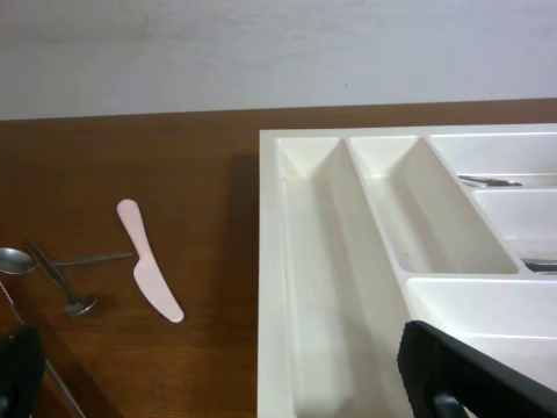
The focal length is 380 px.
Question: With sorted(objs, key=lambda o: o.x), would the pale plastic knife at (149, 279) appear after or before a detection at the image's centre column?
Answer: Before.

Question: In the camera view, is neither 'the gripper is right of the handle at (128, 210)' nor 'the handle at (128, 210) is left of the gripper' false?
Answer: Yes.

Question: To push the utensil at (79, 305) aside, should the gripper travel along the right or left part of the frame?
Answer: Left.

